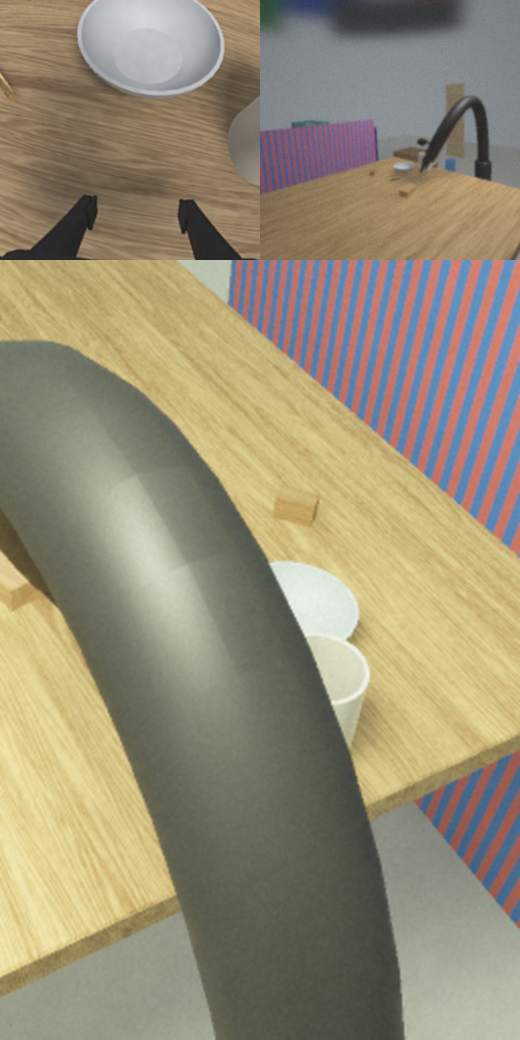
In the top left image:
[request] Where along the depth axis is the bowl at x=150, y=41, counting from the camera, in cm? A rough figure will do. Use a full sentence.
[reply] In camera coordinates, the bowl at x=150, y=41 has a depth of 20 centimeters.
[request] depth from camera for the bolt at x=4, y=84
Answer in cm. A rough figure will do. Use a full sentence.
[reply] In camera coordinates, the bolt at x=4, y=84 has a depth of 17 centimeters.
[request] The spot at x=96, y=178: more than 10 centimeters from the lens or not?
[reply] Yes.
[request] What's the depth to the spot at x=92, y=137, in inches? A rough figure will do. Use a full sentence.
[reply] In camera coordinates, the spot at x=92, y=137 has a depth of 7 inches.
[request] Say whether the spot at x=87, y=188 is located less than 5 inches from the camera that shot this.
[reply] No.
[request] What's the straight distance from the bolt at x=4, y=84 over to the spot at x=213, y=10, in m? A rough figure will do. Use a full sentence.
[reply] The actual distance between the bolt at x=4, y=84 and the spot at x=213, y=10 is close to 0.22 meters.
